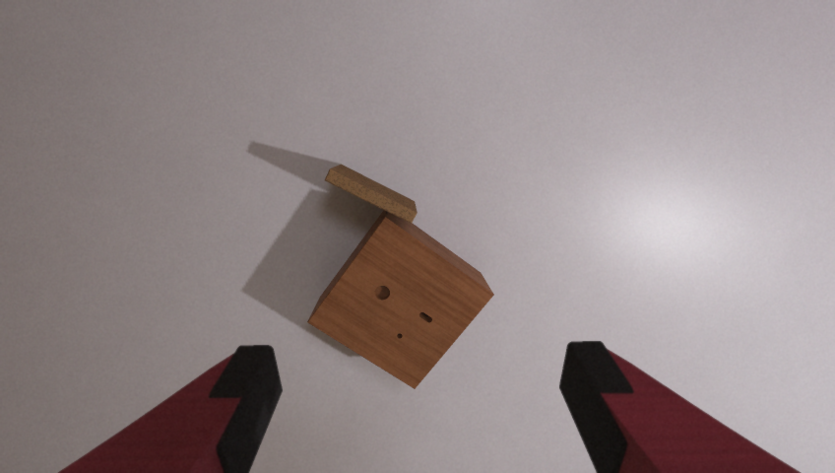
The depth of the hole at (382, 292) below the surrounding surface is 0.005m.
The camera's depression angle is 75 deg.
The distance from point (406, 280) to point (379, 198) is 0.062m.
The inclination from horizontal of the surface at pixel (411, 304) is 0 deg.
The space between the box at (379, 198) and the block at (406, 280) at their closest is 0.004m.
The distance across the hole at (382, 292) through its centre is 0.011m.
